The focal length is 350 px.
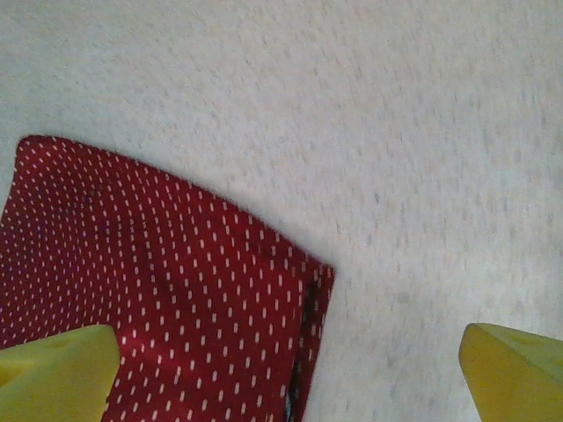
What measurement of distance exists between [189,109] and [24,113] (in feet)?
0.869

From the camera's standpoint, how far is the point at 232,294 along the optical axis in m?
0.260

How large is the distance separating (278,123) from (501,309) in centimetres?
22.0

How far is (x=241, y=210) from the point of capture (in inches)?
11.04

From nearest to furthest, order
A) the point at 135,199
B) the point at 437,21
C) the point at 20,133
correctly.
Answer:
the point at 437,21 → the point at 135,199 → the point at 20,133

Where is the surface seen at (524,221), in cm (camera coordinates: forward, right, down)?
(22.2, 15.8, 0.4)

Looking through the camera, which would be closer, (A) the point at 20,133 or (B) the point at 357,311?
(B) the point at 357,311

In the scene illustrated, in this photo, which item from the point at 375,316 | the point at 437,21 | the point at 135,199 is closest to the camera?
the point at 375,316

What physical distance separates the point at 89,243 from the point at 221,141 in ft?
0.528

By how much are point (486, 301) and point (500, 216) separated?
5.7 centimetres

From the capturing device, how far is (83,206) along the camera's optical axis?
0.347 meters

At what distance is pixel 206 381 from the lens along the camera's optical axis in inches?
9.55

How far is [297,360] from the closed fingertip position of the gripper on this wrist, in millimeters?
163

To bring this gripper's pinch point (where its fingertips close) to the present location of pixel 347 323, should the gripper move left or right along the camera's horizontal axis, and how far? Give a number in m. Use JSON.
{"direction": "right", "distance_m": 0.044}

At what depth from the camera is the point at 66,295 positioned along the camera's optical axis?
1.068ft

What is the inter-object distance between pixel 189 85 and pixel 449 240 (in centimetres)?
28.6

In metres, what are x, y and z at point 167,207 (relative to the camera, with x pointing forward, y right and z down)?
(0.309, -0.103, -0.006)

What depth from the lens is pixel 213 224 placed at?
286mm

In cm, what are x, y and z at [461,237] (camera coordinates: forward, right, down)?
(23.3, 12.1, 1.6)

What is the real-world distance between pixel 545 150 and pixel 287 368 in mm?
227

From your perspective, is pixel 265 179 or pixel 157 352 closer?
pixel 157 352

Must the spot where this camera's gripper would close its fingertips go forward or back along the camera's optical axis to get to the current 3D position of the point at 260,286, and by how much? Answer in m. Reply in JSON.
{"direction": "forward", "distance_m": 0.159}

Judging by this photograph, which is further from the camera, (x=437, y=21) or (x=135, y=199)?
(x=135, y=199)

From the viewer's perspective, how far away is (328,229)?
267 millimetres

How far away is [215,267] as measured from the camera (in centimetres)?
27.3

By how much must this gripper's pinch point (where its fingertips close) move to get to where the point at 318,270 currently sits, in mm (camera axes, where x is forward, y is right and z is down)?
(155, 24, 6)

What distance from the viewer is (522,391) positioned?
7.0 centimetres
